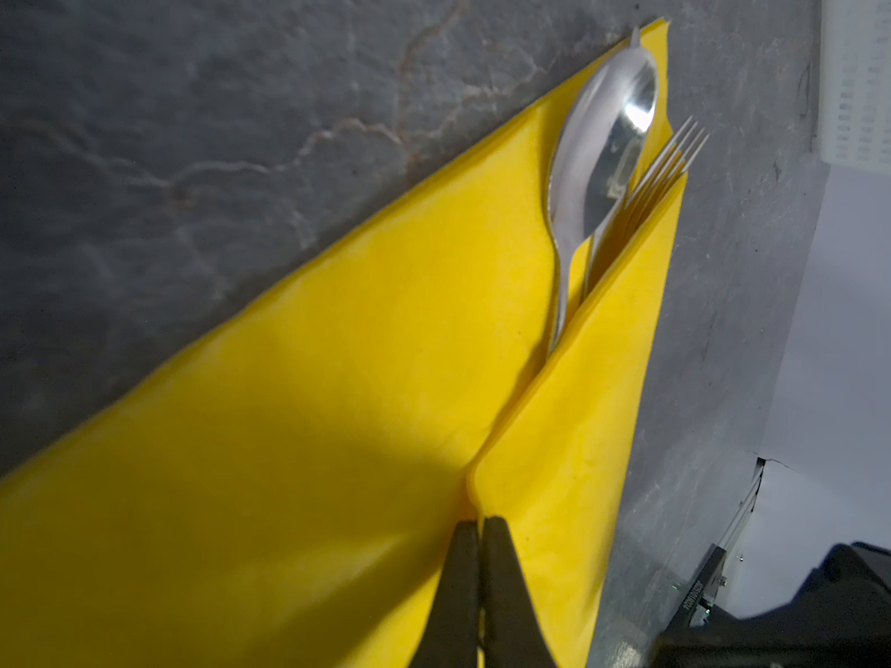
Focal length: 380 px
From the spoon @ (603, 150), the jaws are off to the left as seen in the photo.
The fork @ (669, 153) is out of line with the gripper, and to fix that it must be moved in the image to the left.
Compared with the spoon @ (603, 150), the fork @ (669, 153) is, in distance from the camera, farther.
